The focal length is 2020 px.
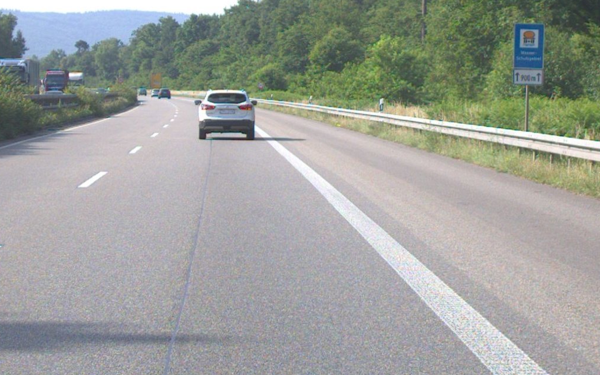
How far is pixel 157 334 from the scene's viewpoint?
1253cm

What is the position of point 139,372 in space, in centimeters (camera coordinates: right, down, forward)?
(-86, 98, 1086)

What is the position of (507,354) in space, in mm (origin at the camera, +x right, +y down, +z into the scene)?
(1205, 958, 11775)

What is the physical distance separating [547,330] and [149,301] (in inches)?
119

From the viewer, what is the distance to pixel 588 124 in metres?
39.7

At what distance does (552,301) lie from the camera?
14796 millimetres

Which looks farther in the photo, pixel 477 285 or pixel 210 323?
pixel 477 285

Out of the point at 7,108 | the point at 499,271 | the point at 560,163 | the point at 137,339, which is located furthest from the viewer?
the point at 7,108

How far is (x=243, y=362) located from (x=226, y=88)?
51.7 metres

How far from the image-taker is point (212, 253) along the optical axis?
1871cm

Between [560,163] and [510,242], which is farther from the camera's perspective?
[560,163]

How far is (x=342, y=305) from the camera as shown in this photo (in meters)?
14.5

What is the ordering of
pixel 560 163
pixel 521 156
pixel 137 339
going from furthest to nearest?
1. pixel 521 156
2. pixel 560 163
3. pixel 137 339

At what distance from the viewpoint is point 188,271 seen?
16736 millimetres

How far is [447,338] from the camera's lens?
12.5 metres

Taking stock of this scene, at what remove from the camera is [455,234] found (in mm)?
21359

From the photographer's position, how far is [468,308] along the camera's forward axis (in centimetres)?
1424

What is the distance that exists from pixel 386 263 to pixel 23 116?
46106 millimetres

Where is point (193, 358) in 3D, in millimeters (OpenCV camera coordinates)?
(-607, 962, 11501)

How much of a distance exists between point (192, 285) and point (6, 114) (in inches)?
1674

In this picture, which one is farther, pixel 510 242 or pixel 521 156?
pixel 521 156

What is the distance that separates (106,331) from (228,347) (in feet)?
3.51

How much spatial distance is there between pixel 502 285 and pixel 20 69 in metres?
56.7
